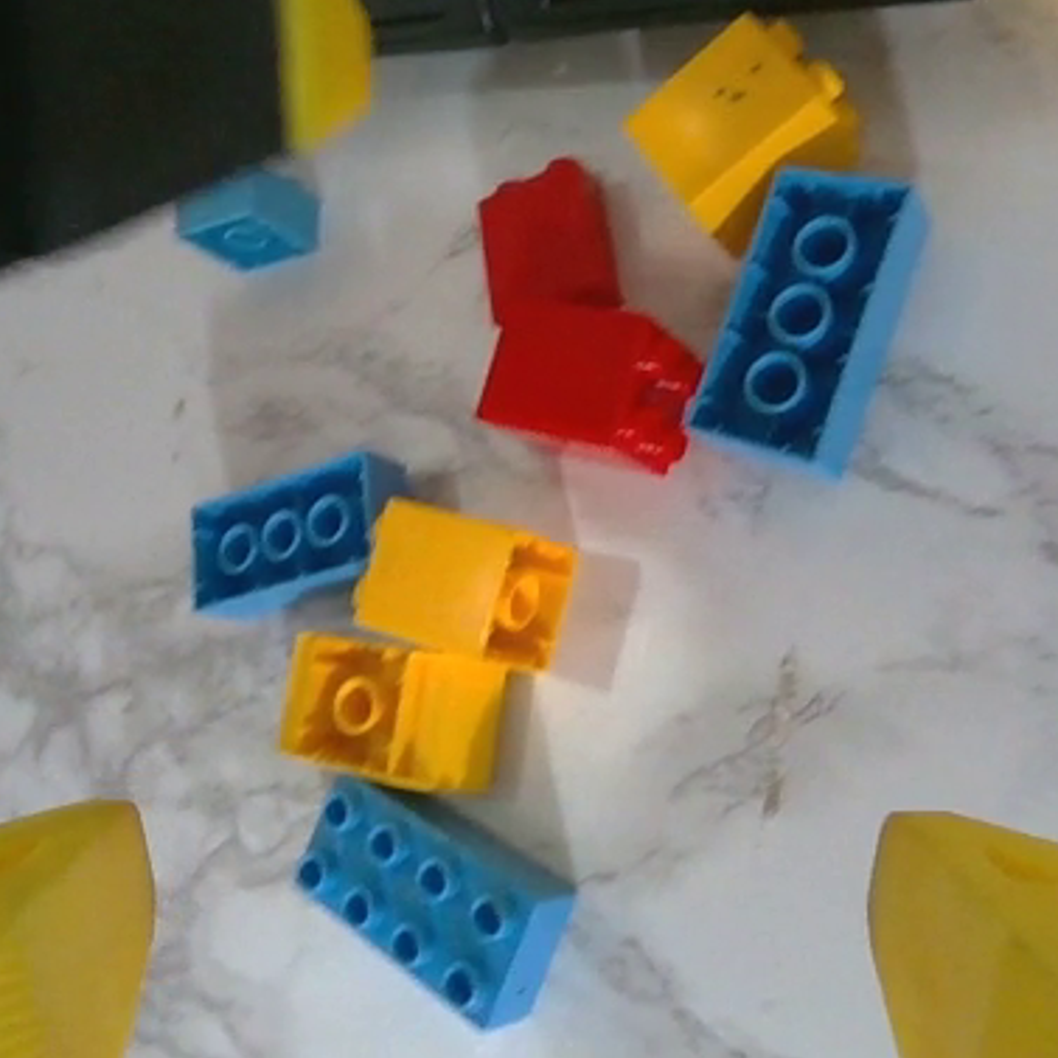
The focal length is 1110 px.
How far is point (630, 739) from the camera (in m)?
0.257
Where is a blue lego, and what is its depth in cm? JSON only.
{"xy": [795, 366], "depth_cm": 23.8}
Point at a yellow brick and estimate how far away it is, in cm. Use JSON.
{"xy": [464, 585], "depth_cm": 25.4}
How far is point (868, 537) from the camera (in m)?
0.241
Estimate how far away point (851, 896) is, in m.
0.224
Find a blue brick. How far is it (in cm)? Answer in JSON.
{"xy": [444, 899], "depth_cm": 24.5}
